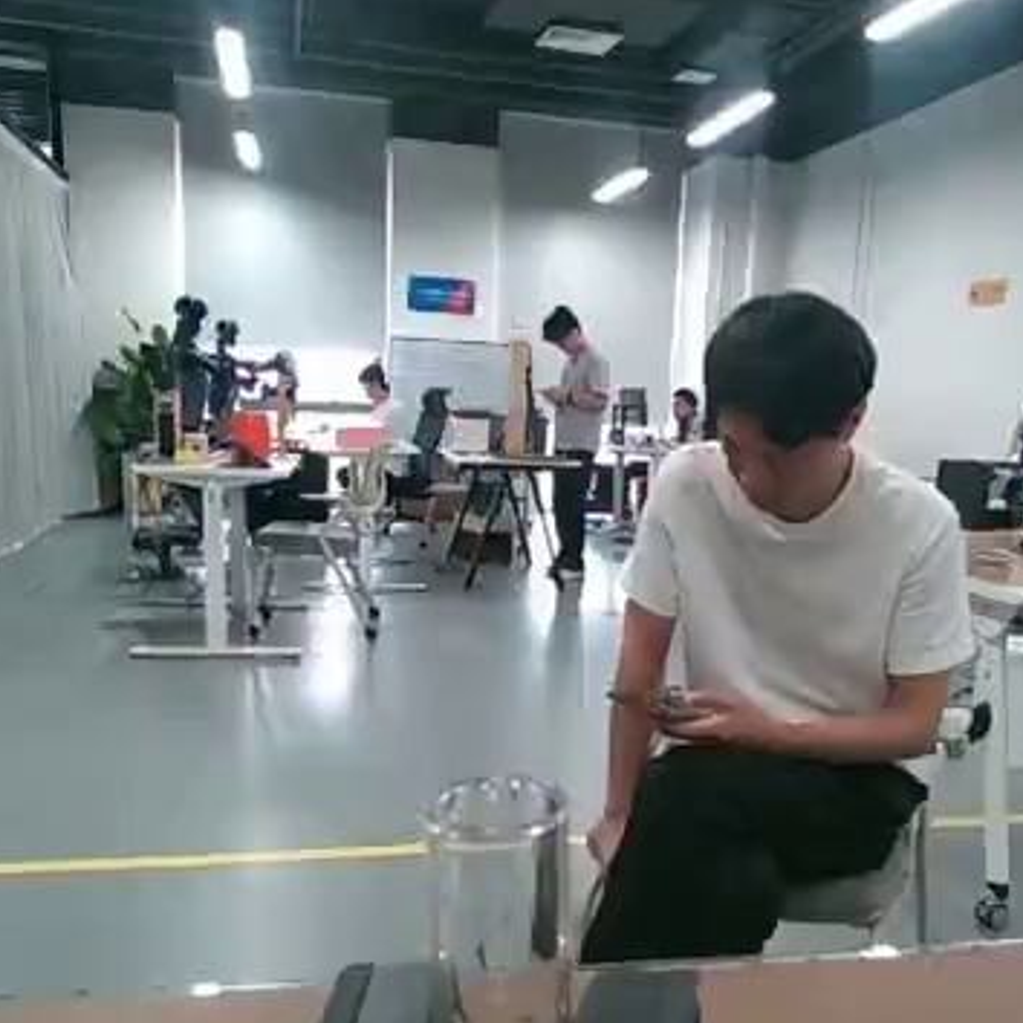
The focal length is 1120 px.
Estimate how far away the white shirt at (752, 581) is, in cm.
149.7
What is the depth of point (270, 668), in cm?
422.7
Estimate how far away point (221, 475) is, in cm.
409.4
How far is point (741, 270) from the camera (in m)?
6.57
